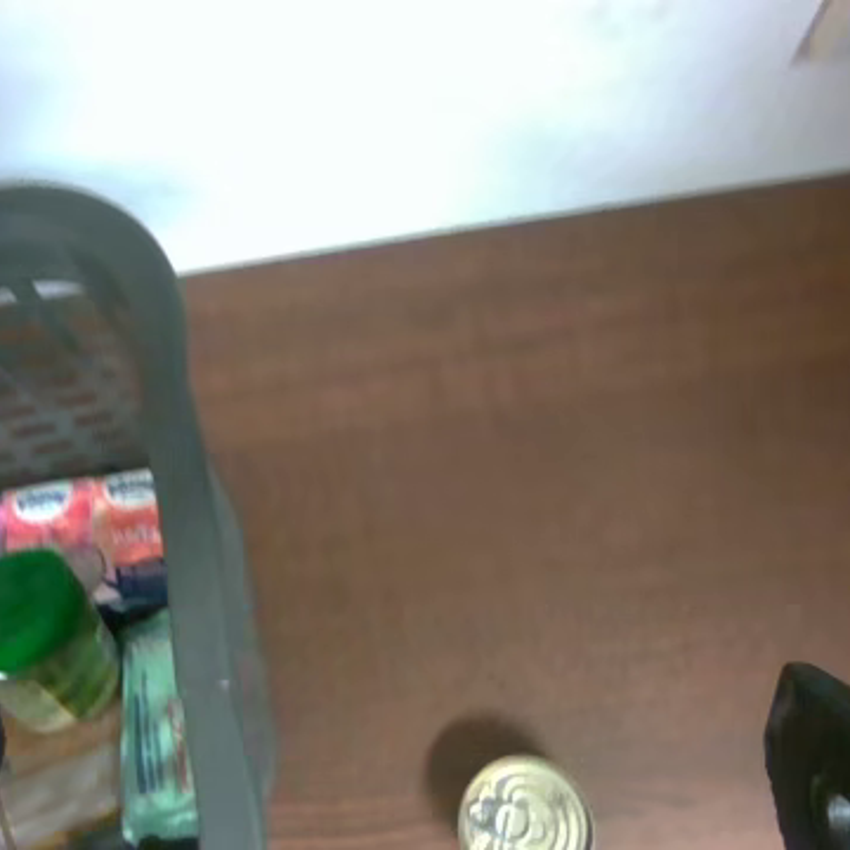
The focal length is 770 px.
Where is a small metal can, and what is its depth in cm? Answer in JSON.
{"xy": [522, 813], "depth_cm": 43.3}
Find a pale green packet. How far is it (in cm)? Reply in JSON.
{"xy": [161, 815], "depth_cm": 39.1}
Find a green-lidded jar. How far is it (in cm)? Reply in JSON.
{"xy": [24, 626], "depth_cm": 38.0}
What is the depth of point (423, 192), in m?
0.57
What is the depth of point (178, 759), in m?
0.39
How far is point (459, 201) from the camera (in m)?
0.58
